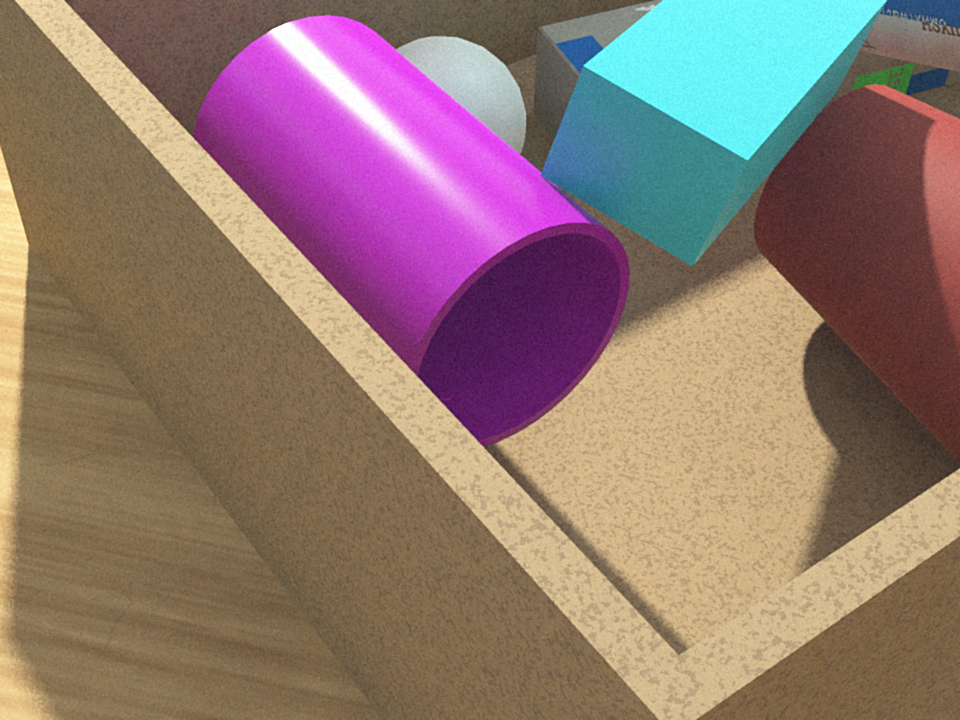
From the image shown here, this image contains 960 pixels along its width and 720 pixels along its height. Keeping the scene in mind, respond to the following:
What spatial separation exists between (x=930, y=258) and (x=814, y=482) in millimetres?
73

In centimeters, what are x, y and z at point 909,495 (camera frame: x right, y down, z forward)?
(12.0, 3.8, 38.9)

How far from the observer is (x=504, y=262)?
1.249ft

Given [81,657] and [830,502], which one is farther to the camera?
[830,502]

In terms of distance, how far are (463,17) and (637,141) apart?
20.2 centimetres

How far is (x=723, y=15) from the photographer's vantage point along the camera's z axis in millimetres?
351

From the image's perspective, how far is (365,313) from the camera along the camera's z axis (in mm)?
325

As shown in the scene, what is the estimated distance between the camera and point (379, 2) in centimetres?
47.5

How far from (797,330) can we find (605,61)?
0.147 meters

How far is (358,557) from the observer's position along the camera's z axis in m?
0.301

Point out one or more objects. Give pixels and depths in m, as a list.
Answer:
- block (701, 110): 0.317 m

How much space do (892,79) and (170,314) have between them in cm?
29.6

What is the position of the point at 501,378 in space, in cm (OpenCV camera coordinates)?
(0.6, 0.5, 36.8)

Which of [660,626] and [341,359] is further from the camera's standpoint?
[660,626]

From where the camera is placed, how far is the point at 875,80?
50.8 centimetres

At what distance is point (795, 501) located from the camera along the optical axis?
387 millimetres

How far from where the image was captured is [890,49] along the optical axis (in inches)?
17.10

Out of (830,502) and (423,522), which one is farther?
(830,502)
